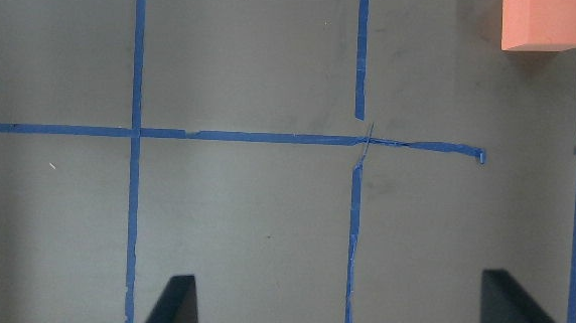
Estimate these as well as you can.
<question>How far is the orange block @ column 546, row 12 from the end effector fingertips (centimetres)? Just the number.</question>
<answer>38.2</answer>
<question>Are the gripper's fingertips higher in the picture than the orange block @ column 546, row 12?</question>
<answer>no</answer>
